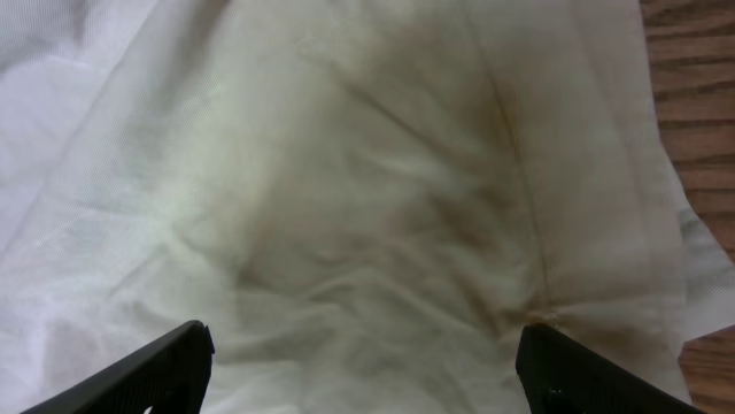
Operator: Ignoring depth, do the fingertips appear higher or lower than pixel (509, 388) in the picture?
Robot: Higher.
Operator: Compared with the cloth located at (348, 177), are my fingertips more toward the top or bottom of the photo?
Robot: Bottom.
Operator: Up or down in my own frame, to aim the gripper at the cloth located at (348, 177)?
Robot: Up.
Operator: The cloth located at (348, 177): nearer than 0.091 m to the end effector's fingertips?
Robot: Yes.
